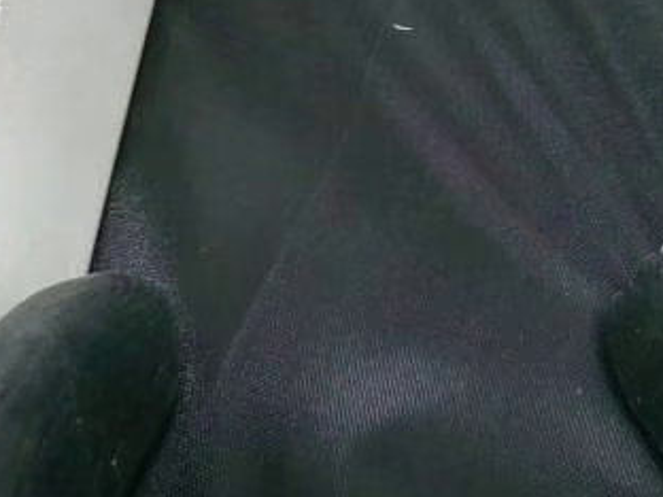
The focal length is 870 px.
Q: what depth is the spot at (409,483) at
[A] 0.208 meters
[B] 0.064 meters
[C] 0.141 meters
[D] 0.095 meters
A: [D] 0.095 meters
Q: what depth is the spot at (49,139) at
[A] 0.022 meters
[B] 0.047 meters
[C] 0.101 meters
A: [C] 0.101 meters
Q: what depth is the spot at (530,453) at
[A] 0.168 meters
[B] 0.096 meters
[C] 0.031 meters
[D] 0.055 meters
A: [B] 0.096 meters
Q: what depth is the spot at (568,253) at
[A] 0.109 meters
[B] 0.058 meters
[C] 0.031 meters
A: [A] 0.109 meters
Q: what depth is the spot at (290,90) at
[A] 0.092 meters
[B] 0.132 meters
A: [B] 0.132 meters
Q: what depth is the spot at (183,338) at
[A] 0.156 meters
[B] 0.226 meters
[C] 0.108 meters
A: [C] 0.108 meters
